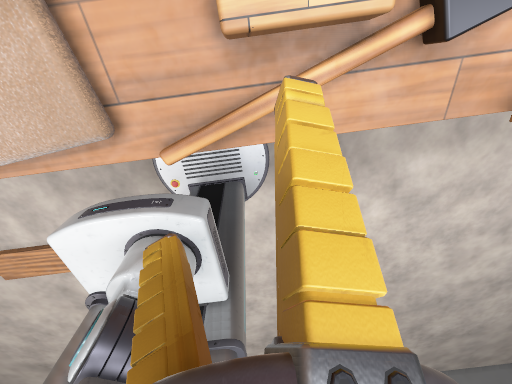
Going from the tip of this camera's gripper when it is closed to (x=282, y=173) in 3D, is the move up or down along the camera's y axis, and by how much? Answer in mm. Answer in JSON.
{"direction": "up", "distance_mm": 19}

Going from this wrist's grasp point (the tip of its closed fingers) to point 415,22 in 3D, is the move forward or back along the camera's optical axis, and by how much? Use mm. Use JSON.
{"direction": "forward", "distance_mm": 159}

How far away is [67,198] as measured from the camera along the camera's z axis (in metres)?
1.39

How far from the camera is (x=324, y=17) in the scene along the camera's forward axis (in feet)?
0.88

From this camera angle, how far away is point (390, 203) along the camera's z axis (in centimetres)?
154.0

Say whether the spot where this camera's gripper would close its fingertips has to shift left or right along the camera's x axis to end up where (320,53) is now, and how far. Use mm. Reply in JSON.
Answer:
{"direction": "right", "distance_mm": 96}

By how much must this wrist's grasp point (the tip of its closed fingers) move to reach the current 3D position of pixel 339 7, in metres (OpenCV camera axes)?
(0.097, -0.238, 0.123)

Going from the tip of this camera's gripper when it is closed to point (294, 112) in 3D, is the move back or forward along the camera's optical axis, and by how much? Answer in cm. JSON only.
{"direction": "back", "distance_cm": 6.8}

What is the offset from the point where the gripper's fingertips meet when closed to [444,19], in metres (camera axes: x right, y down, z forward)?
(0.245, -0.242, 0.145)

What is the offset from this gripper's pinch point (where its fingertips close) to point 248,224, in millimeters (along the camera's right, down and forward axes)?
(-59, 223, 1427)

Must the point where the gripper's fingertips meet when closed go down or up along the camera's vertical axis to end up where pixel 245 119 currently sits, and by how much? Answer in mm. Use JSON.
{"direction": "up", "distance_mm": 131}

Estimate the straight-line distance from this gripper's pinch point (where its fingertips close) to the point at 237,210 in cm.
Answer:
73.8

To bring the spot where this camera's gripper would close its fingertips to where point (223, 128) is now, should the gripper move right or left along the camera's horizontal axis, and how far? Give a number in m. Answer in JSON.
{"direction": "left", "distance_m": 0.058}

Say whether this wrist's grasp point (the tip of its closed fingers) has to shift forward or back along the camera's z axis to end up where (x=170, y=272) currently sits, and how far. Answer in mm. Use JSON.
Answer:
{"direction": "back", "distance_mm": 29}

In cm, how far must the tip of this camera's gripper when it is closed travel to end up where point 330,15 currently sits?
27.8

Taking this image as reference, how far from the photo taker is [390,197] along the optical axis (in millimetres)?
1514

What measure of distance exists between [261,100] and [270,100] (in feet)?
0.05

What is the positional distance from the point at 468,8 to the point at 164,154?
475mm

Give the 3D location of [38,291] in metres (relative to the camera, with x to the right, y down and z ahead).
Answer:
(-1.817, 0.831, 1.804)
